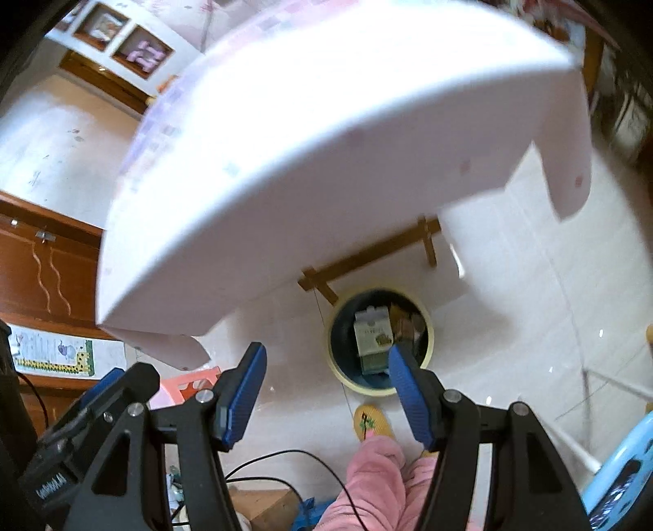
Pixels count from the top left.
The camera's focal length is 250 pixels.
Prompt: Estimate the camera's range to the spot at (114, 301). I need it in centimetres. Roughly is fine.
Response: 23 cm.

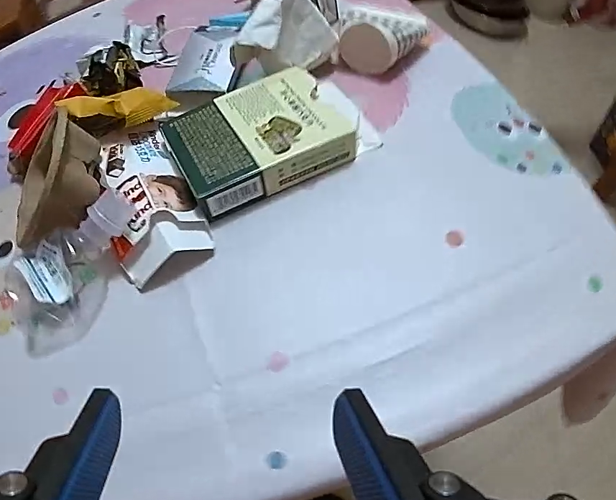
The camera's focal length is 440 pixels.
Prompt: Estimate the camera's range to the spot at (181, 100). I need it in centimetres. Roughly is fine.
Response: 37 cm.

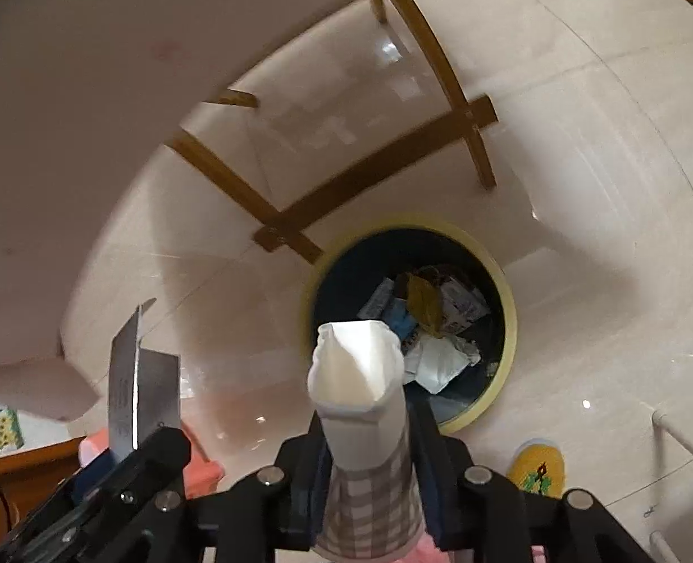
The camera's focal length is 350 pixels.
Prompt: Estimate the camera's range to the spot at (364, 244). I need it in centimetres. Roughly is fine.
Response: 38 cm.

